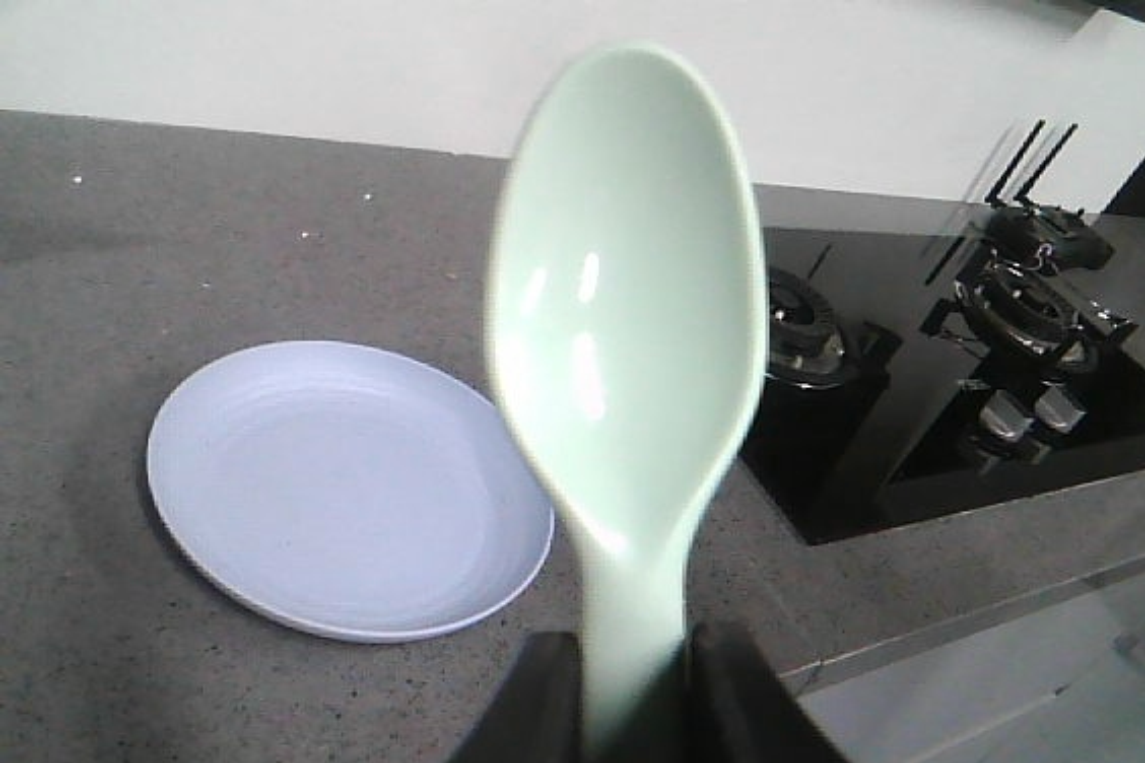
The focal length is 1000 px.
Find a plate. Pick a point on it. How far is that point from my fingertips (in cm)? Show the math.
Where the fingertips would meet: pixel (635, 688), depth ~ 12.0 cm
Plate: pixel (335, 481), depth ~ 57.6 cm
Forward = object depth - fingertip depth = 57.6 - 12.0 = 45.6 cm
Right of the fingertips ~ -17.1 cm
Down from the fingertips ~ -0.4 cm
Total distance = sqrt(forward**2 + right**2 + down**2) = sqrt(45.6**2 + (-17.1)**2 + (-0.4)**2) = 48.7 cm
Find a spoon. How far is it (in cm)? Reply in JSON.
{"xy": [624, 268], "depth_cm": 15.0}
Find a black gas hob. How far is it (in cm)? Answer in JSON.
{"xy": [940, 386], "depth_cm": 98.7}
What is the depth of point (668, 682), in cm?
11.5
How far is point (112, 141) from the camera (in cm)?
74.2
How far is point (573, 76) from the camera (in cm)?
14.9
